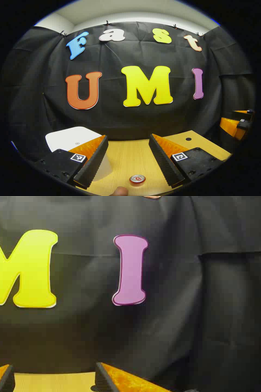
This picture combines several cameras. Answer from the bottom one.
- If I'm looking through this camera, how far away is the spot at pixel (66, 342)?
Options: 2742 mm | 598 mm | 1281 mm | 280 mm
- 598 mm
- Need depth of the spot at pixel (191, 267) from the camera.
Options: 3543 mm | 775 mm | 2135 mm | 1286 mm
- 775 mm
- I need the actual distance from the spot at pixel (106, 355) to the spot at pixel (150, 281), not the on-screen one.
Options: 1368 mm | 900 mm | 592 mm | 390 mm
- 390 mm
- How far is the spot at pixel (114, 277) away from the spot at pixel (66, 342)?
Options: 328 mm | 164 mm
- 328 mm
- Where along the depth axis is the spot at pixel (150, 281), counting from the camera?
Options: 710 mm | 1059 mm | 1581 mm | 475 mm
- 710 mm
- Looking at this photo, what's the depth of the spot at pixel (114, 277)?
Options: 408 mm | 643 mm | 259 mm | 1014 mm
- 643 mm
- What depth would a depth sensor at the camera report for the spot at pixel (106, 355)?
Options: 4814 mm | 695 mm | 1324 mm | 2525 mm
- 695 mm
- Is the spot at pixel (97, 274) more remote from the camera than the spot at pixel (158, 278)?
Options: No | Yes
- No
